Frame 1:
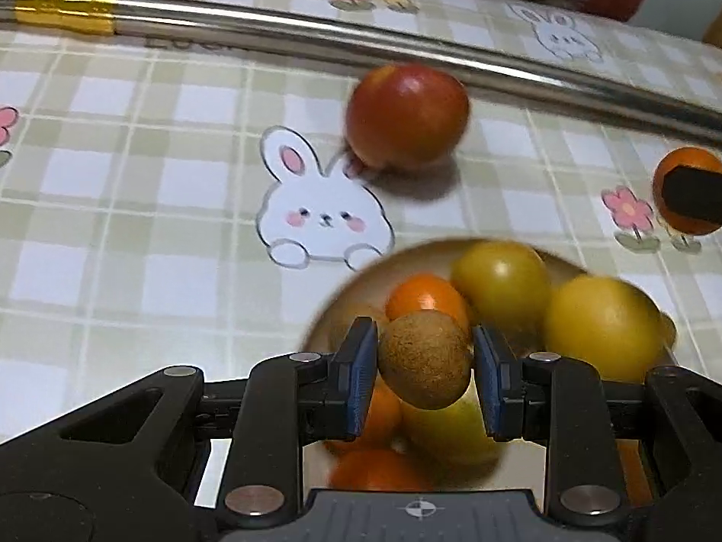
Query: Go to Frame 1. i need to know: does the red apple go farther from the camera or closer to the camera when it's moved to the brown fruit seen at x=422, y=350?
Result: Closer
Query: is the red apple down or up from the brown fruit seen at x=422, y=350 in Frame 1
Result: Up
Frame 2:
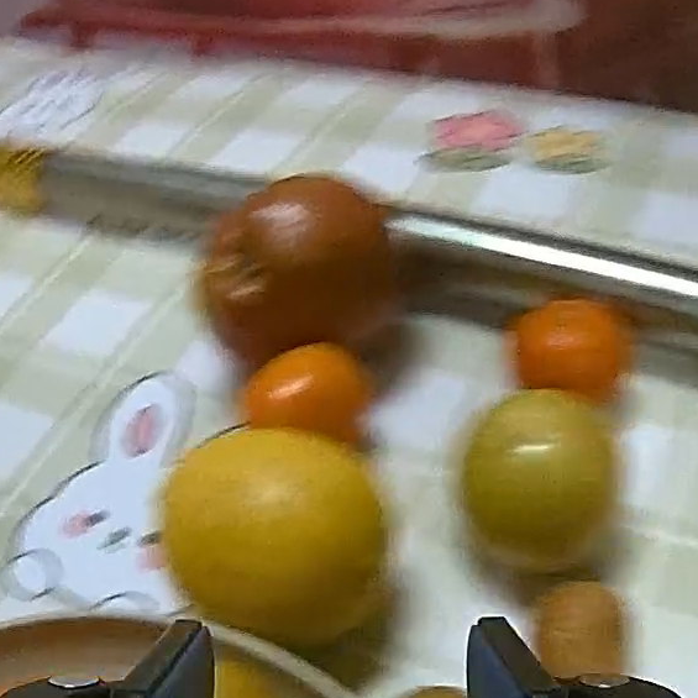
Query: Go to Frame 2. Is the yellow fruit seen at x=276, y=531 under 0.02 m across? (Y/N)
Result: N
